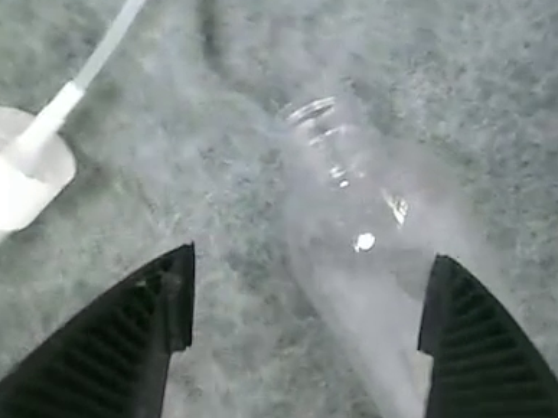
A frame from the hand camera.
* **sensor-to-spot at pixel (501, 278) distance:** 18.4 cm
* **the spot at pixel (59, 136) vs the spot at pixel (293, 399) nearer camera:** the spot at pixel (59, 136)
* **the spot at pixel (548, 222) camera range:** 17.7 cm
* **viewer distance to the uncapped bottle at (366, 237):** 17.4 cm
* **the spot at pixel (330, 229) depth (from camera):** 17.3 cm
